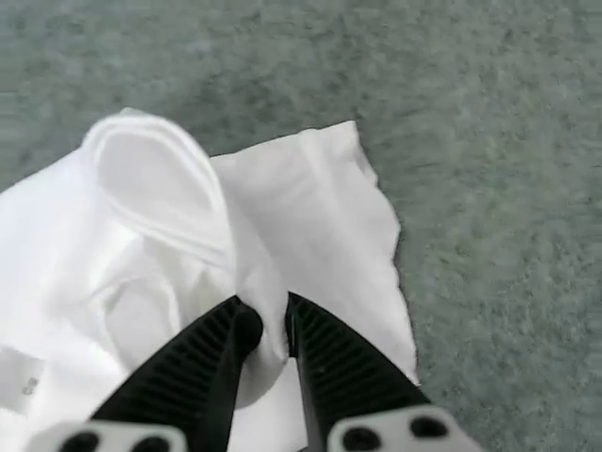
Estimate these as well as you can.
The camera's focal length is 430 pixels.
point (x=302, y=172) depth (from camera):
8 inches
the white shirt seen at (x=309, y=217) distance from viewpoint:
8 inches
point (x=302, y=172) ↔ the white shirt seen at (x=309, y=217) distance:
1 inch
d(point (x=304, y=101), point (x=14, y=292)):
6 inches
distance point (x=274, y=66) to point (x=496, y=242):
6 inches
